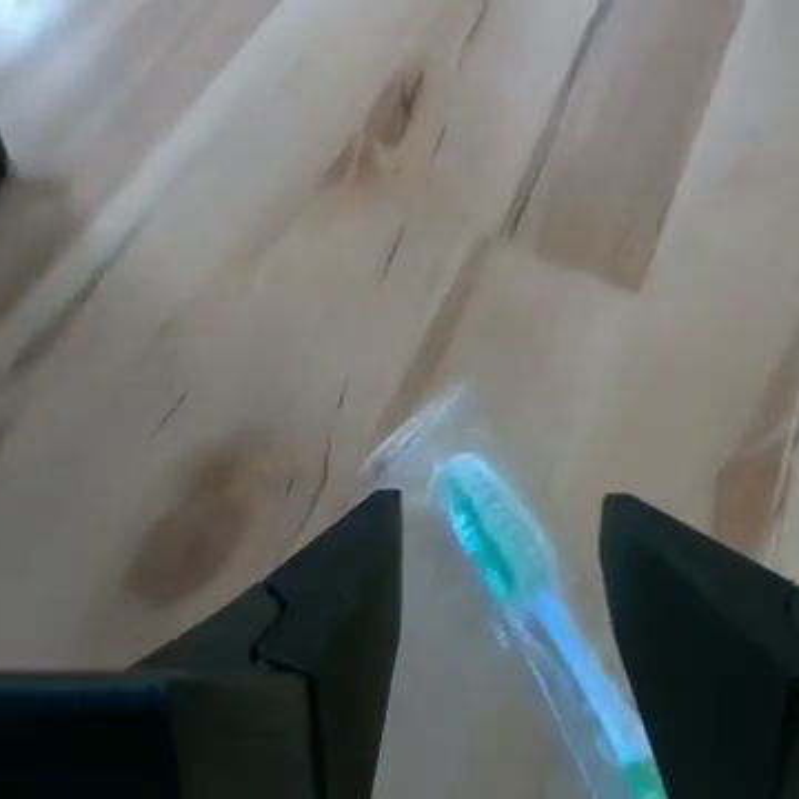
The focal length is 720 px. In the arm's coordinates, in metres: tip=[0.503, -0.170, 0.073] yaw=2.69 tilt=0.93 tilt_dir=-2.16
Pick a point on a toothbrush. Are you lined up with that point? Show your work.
Toothbrush: pixel (520, 582)
Going straight down, the gripper lands at: (443, 611)
Offset right in the image ~ 0.015 m
Offset up in the image ~ 0.004 m
Image right, in the arm's axes = (cos(yaw), sin(yaw)) = (cos(2.69), sin(2.69)) = (-0.900, 0.436)
Image up, in the arm's axes = (-sin(yaw), cos(yaw)) = (-0.436, -0.900)
Move = offset right * image right + offset up * image up = 0.015 * (-0.900, 0.436) + 0.004 * (-0.436, -0.900) = (-0.015, 0.003) m
Target = tip + move = (0.503, -0.170) + (-0.015, 0.003) = (0.488, -0.167) m
Length of the move = sqrt((-0.015)**2 + 0.003**2) = 0.015 m
Lined up (within 0.02 m)? 0.015 < 0.02, so yes
